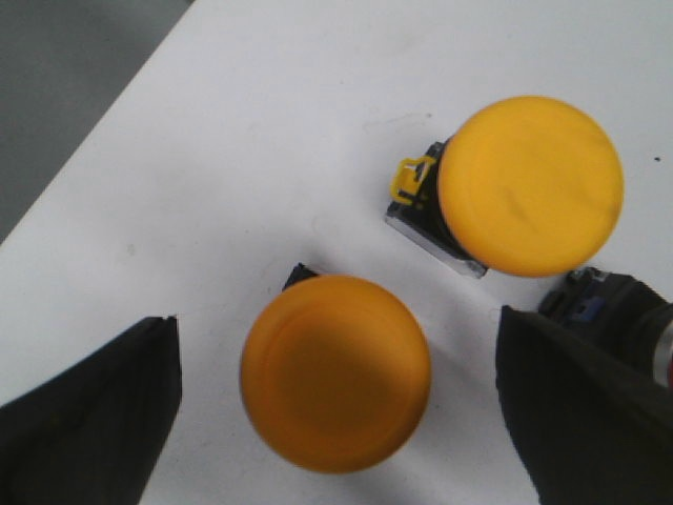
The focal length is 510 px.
How wide is the yellow button at pixel (531, 183) where the fingers would close on it? A rough figure will do. Spell it out. Answer: Four centimetres.
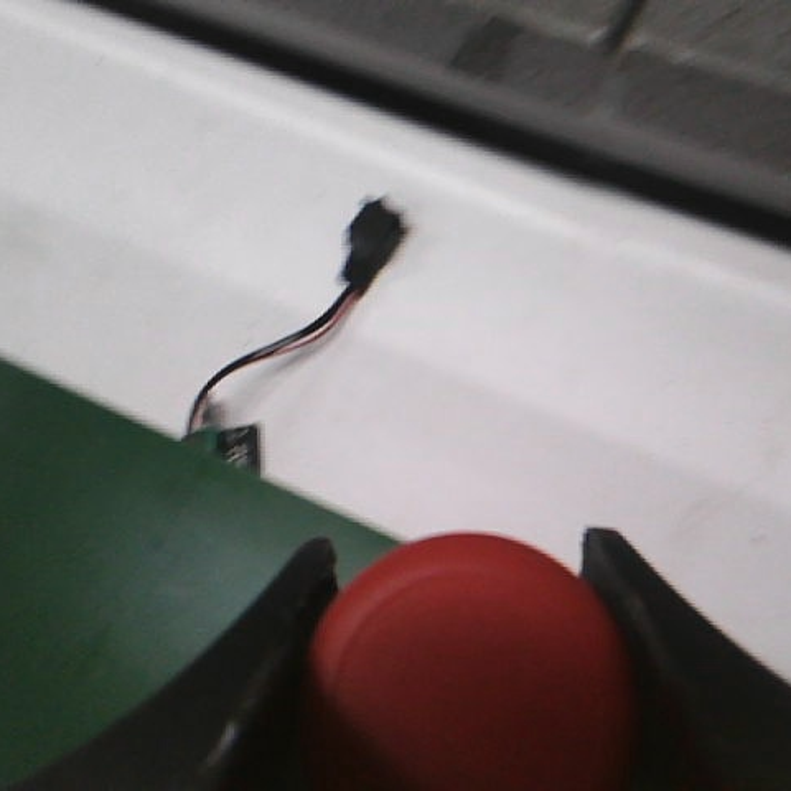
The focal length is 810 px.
How wide is the small black connector at pixel (376, 231) where the fingers would close on it? A rough figure will do. Spell it out. Answer: Two centimetres.
